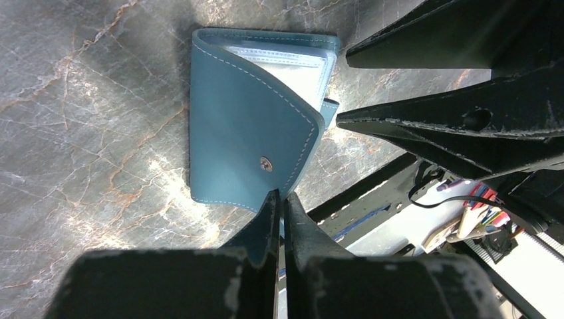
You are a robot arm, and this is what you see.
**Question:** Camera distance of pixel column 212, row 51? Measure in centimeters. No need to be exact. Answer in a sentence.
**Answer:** Looking through the camera, pixel column 212, row 51 is about 12 cm away.

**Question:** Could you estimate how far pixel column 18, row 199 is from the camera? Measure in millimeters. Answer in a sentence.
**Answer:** The z-distance from the camera to pixel column 18, row 199 is 136 mm.

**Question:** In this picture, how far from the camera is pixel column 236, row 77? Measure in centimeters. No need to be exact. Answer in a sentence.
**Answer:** Measured from the camera, pixel column 236, row 77 is 12 cm away.

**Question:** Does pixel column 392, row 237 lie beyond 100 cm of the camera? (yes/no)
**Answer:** no

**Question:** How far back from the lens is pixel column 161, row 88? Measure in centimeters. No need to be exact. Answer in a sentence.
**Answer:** Measured from the camera, pixel column 161, row 88 is 14 cm away.

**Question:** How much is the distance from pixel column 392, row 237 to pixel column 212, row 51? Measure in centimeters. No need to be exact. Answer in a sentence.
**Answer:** The distance from pixel column 392, row 237 to pixel column 212, row 51 is 48 cm.

